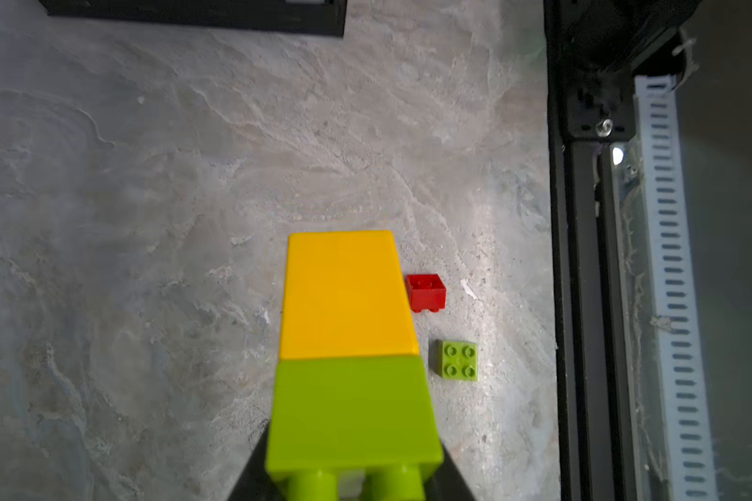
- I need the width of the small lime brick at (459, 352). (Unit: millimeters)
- 32 mm
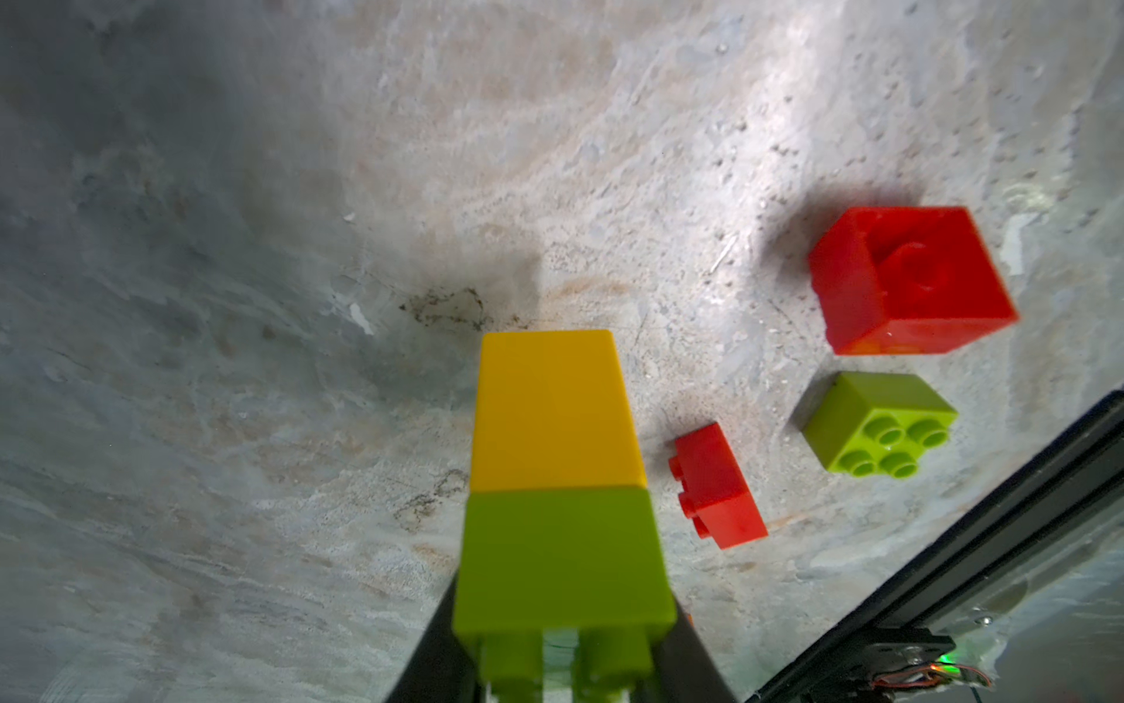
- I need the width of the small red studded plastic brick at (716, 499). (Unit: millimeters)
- 24 mm
